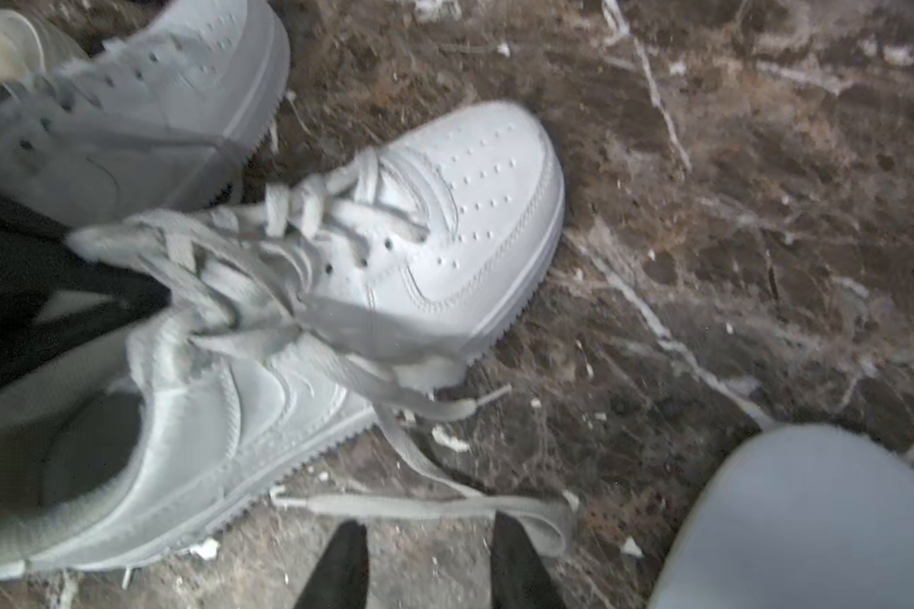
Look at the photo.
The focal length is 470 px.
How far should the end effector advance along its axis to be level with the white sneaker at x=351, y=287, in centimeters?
9.7

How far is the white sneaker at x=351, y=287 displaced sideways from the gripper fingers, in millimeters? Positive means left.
+28

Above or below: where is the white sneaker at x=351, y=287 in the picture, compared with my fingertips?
above

